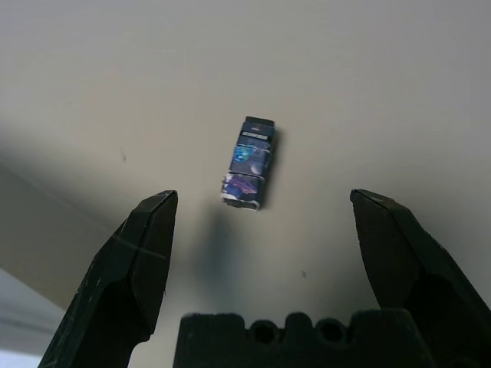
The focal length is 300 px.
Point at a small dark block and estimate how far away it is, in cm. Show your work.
Pixel: (249, 161)
Endpoints: (240, 207), (259, 118)
Size in pixels = √((259 − 240)² + (207 − 118)²) = 91 px
True size ≈ 4.5 cm
Depth = focal length × true size ÷ size in pixels = 300 × 4.5 ÷ 91 = 14.8 cm
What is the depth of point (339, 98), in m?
0.166
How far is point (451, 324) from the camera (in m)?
0.071
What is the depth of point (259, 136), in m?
0.147
